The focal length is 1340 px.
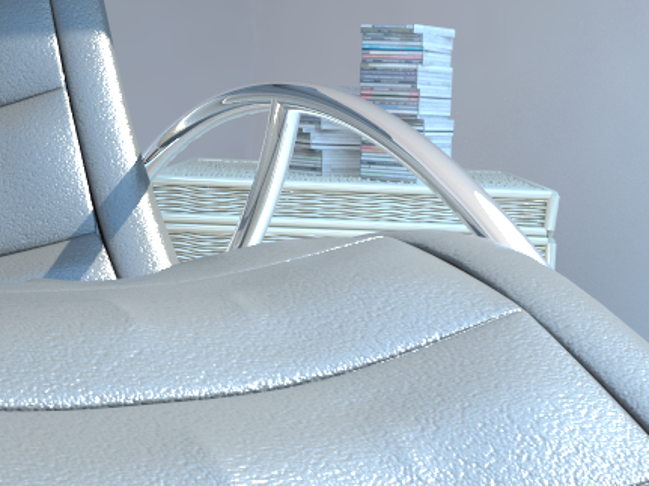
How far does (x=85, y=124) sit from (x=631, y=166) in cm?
172

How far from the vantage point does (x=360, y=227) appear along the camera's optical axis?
239 cm

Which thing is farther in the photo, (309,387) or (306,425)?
(309,387)

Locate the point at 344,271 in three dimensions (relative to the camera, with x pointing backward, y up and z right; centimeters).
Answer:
(-93, -2, 1)

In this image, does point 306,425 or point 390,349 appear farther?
point 390,349

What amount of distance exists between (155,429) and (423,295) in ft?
0.82

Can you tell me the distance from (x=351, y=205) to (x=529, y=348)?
5.07 feet

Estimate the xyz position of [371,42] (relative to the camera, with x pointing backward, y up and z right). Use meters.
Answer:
(-2.55, 0.38, 0.09)

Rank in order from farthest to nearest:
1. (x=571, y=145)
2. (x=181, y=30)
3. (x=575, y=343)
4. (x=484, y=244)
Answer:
1. (x=181, y=30)
2. (x=571, y=145)
3. (x=484, y=244)
4. (x=575, y=343)

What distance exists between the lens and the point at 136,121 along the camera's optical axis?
181 inches

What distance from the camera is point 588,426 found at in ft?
2.55

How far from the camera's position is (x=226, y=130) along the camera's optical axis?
475 centimetres

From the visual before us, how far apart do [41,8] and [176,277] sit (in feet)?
2.78

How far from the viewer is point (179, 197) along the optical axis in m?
2.40

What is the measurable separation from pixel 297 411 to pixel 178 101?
3.96 metres

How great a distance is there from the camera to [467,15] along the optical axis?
3.64 m

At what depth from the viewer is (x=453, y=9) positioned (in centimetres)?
369

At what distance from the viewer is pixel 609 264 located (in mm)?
3139

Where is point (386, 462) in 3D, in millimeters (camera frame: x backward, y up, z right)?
(-730, -121, 34)

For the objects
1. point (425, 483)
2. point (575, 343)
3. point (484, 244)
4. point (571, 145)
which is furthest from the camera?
point (571, 145)

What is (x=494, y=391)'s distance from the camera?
31.3 inches

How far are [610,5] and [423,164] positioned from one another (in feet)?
6.85

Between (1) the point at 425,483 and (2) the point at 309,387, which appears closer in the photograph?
(1) the point at 425,483
